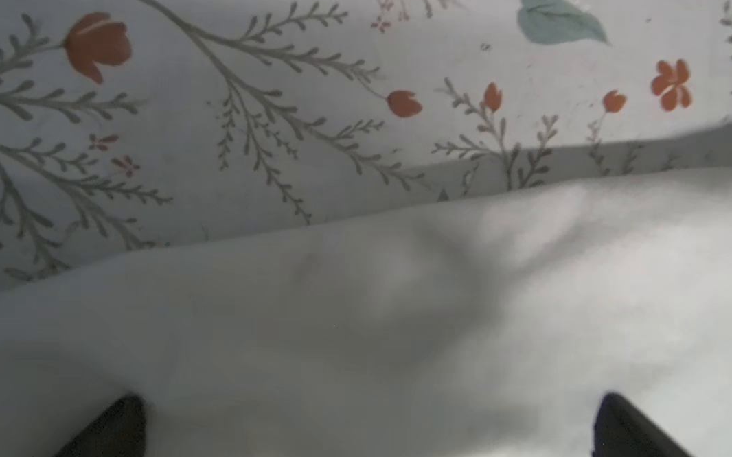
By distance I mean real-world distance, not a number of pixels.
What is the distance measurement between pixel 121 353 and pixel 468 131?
10.0 cm

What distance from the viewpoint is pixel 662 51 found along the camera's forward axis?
0.476 ft

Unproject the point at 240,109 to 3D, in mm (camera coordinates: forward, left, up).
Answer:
(119, 33, 30)

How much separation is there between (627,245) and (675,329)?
3.1cm

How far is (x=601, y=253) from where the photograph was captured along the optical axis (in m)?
0.13

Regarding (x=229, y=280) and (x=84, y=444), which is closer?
(x=84, y=444)

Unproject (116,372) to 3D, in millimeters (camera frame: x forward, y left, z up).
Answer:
(101, 52, -27)

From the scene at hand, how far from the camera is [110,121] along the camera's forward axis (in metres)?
0.11

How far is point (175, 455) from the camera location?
0.354 feet

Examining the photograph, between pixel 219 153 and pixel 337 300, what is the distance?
0.05 meters

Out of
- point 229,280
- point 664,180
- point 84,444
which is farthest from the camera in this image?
point 664,180

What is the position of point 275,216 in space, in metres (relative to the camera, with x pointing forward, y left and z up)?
(0.122, 0.024, 0.004)

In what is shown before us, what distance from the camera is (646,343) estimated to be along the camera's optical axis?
13.7cm

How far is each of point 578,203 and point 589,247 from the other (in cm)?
1.1

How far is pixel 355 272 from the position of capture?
11.8 centimetres

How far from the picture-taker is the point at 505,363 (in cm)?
12.8

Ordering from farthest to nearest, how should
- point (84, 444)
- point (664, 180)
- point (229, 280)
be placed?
point (664, 180), point (229, 280), point (84, 444)

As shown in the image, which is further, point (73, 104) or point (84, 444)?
point (73, 104)

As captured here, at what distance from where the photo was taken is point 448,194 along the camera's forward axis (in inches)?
5.19

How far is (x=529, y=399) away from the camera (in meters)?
0.13

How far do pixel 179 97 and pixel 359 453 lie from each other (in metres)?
0.09

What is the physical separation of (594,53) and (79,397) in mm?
160

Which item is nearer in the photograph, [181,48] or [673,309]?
[181,48]
